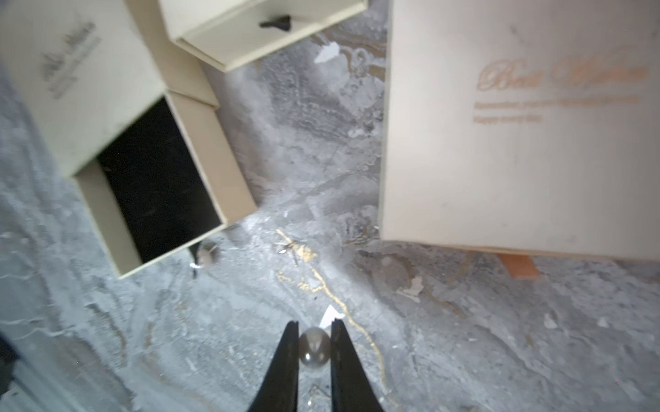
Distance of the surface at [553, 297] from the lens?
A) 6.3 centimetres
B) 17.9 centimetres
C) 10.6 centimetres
C)
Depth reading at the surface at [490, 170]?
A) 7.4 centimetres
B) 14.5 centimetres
A)
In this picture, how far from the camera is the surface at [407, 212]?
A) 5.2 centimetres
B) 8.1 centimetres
B)
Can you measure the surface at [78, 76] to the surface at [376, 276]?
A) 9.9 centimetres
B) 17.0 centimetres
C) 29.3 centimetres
B)
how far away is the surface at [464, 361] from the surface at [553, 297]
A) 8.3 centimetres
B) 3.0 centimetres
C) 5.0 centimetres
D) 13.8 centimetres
C)
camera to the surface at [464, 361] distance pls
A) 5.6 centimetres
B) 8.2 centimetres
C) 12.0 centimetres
C)
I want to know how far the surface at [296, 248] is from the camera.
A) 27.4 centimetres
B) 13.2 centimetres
B)
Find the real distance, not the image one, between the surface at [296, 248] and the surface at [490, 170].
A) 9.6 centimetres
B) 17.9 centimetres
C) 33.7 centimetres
A)
